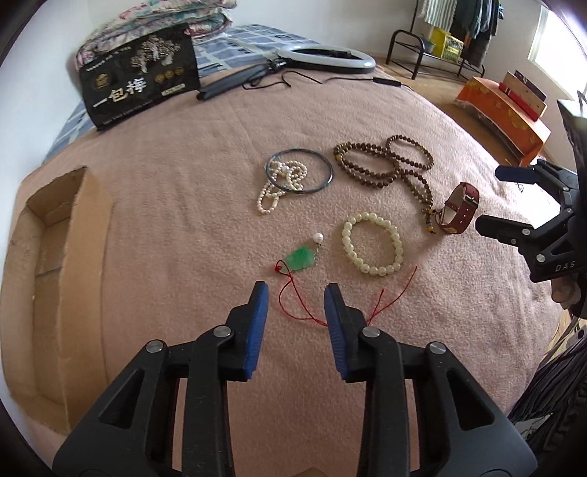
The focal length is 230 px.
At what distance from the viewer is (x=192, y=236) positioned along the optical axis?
0.190 meters

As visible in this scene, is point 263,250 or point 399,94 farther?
point 399,94

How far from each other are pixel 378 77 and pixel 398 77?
128.9 centimetres

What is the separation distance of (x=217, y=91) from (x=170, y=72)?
0.113 m

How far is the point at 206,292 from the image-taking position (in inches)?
6.48

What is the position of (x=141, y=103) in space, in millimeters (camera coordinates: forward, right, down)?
(301, -285, -239)

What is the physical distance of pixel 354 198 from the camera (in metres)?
0.217

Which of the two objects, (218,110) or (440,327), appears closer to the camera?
(440,327)

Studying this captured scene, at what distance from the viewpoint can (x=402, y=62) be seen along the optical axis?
1.514 metres

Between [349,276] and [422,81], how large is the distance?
1.956m

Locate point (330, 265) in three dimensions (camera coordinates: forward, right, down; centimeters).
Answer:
(18.1, 3.0, 2.8)

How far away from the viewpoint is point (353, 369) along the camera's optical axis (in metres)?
0.063

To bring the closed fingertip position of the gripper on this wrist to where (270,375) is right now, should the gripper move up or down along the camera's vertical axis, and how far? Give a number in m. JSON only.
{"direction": "down", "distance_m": 0.067}

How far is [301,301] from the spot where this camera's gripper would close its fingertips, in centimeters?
3.7

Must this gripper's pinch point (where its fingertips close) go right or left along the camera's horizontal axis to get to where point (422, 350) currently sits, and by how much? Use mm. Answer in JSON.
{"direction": "right", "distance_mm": 50}

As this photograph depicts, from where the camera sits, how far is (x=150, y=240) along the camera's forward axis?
0.610ft

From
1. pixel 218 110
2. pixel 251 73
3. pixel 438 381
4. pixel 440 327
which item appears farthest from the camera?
pixel 251 73

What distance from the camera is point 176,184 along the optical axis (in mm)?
222

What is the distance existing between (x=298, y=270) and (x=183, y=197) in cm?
13.9

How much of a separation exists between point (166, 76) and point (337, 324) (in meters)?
0.463

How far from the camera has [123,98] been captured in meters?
0.270

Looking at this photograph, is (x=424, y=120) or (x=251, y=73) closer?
(x=424, y=120)

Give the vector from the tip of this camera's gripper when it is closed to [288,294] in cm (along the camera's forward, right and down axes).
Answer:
(3.7, -0.4, 1.3)

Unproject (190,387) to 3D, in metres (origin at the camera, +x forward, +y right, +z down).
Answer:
(0.049, -0.030, 0.045)

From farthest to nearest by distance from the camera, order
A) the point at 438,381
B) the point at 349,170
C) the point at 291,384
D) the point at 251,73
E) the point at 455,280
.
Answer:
the point at 251,73, the point at 349,170, the point at 455,280, the point at 291,384, the point at 438,381

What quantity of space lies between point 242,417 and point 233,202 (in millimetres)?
186

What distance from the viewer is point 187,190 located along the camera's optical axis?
0.217m
